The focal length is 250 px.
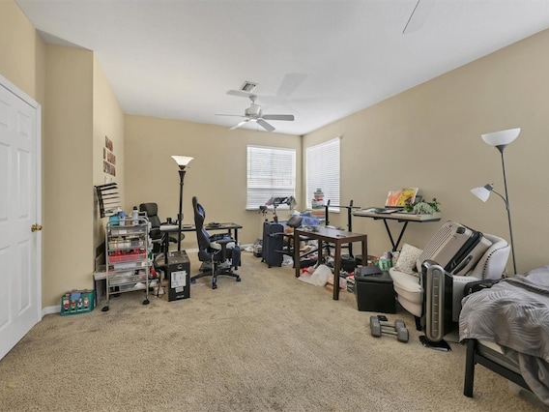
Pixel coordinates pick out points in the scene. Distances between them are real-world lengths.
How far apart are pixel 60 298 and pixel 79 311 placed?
10.2 inches

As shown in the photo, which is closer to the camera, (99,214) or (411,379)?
(411,379)

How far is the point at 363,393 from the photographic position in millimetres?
1563

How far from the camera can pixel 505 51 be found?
8.77 ft

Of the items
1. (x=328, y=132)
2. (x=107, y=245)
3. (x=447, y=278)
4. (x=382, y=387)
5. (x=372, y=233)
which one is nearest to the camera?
(x=382, y=387)

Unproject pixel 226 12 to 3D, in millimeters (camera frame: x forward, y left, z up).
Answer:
(2166, 412, 1667)

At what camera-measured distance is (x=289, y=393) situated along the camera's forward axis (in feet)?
5.14

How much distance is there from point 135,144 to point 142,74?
1932mm

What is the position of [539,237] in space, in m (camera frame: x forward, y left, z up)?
(2.46, -2.62, -0.31)

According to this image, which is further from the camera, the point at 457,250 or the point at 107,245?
the point at 107,245

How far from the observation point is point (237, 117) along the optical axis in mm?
5018

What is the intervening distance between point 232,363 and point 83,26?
128 inches

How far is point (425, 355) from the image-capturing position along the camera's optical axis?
6.41ft

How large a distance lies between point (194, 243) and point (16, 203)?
3.39 metres

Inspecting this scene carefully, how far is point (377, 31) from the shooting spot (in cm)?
239

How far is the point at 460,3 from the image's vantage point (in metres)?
2.04

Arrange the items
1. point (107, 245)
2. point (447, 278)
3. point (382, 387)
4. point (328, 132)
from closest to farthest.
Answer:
1. point (382, 387)
2. point (447, 278)
3. point (107, 245)
4. point (328, 132)

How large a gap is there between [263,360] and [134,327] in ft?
4.32

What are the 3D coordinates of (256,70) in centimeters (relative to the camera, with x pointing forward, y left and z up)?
(316, 23, 170)

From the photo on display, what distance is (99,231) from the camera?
9.87 ft

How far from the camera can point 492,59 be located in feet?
9.12

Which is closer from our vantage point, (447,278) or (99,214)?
(447,278)

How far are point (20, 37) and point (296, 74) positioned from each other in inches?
107
